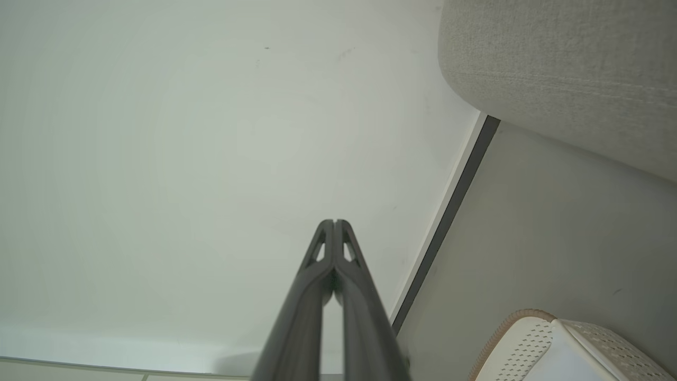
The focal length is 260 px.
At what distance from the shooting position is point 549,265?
0.489m

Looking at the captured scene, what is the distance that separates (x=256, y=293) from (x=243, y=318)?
139mm

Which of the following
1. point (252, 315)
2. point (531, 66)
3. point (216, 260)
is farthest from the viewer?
point (252, 315)

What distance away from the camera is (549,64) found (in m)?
0.187

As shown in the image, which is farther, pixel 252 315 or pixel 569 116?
pixel 252 315

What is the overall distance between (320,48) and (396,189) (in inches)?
15.36

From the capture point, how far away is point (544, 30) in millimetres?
182

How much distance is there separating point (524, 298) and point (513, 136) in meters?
0.372

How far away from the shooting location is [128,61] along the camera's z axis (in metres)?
0.520

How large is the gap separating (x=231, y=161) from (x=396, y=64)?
0.450 m

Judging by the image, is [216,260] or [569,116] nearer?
[569,116]

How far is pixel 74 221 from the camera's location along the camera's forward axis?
0.687m

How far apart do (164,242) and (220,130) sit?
388 mm

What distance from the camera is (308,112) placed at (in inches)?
23.81

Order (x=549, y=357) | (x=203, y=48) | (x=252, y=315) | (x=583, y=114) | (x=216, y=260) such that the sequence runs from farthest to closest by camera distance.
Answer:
(x=252, y=315)
(x=216, y=260)
(x=203, y=48)
(x=549, y=357)
(x=583, y=114)

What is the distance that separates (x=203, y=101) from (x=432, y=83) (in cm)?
52.3

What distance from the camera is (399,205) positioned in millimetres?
756

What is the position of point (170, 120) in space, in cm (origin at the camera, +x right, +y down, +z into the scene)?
(-38.4, -20.8, 58.8)

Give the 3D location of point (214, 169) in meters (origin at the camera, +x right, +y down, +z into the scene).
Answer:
(-0.310, -0.107, 0.655)

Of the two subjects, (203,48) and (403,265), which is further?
(403,265)

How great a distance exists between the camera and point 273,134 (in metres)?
0.624

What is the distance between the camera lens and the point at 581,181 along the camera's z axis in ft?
1.475

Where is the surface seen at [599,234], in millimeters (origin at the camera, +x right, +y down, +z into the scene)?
(435, 39, 411)
